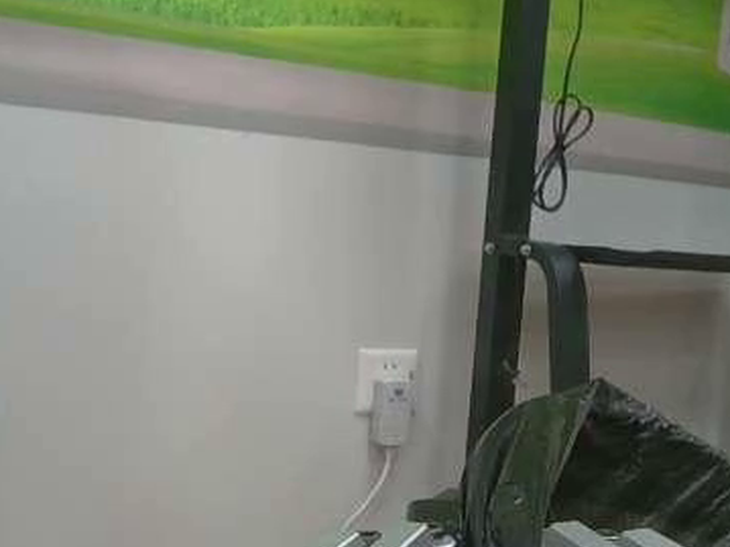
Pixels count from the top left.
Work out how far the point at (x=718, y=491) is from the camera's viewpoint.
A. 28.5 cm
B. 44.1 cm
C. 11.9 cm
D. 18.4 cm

A

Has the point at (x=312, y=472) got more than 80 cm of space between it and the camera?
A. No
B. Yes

B

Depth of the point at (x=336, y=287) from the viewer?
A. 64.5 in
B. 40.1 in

B

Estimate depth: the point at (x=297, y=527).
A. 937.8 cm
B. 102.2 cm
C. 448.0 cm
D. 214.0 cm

B

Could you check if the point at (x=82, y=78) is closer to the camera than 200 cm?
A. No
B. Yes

B

